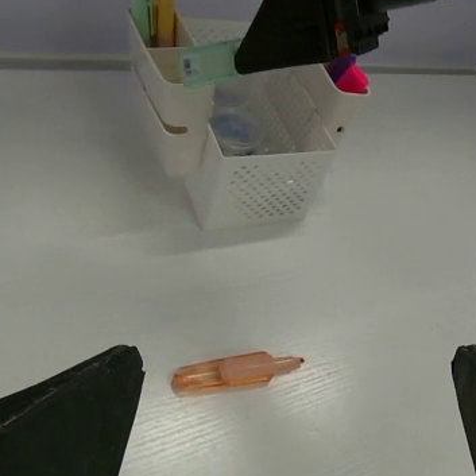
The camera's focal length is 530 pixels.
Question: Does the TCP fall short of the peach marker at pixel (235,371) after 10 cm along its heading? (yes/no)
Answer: yes

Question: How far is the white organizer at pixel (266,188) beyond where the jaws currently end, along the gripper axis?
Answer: I'd say 12.3 in.

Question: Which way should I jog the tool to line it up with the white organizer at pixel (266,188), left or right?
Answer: I'd say left.

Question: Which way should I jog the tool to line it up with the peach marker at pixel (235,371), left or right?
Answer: Easy: left.

